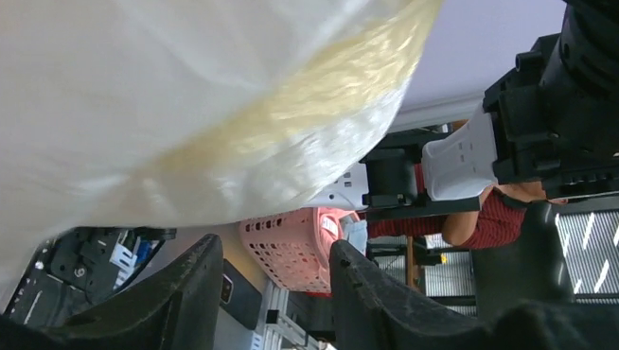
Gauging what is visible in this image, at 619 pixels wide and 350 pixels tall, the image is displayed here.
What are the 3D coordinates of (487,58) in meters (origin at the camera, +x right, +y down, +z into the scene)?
(0.268, -0.176, 0.642)

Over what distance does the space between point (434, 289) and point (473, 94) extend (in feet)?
9.125

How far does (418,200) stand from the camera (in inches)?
18.45

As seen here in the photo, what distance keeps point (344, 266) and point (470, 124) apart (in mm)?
257

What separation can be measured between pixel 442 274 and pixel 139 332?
3.386 m

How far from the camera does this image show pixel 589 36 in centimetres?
14.5

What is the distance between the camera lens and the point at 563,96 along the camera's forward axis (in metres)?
0.180

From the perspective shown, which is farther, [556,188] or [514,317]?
[556,188]

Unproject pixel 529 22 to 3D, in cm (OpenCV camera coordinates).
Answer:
(30.0, -20.9, 58.7)

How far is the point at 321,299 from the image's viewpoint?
3.710 feet

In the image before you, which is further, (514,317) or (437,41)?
(437,41)

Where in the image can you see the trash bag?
[116, 82]

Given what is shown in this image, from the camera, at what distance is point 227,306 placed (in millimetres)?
699

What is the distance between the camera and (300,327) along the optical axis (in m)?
0.937

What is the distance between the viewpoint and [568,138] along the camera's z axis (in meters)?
0.194

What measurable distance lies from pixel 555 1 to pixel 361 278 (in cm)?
60.8

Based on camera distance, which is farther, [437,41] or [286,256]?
[286,256]

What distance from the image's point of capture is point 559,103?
186mm
